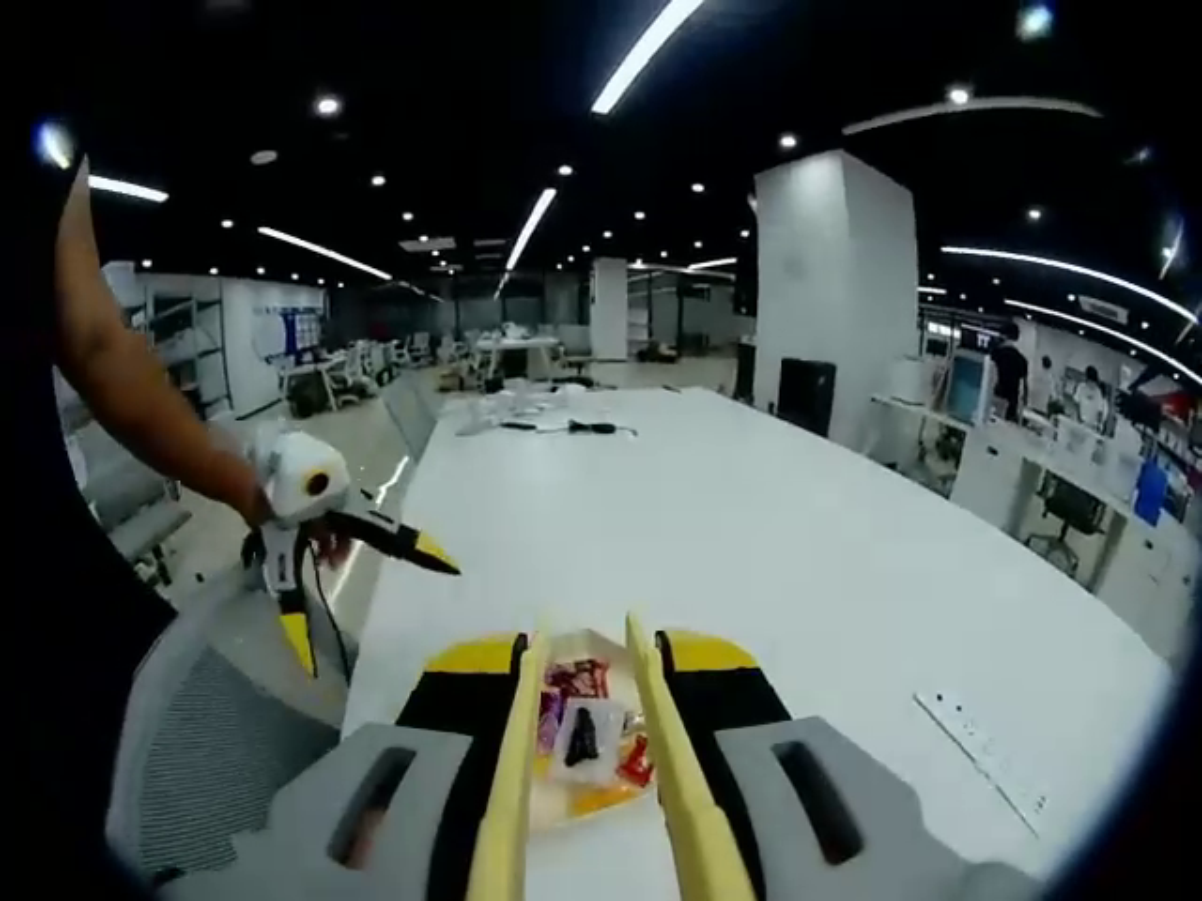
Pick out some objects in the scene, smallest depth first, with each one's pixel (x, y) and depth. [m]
bowl of snacks: [592, 757], 0.242 m
clear plastic bag: [588, 738], 0.256 m
small candy packet: [551, 702], 0.304 m
small candy packet: [586, 678], 0.328 m
black computer tower: [806, 387], 2.426 m
white desk: [323, 368], 4.581 m
white desk: [534, 346], 5.358 m

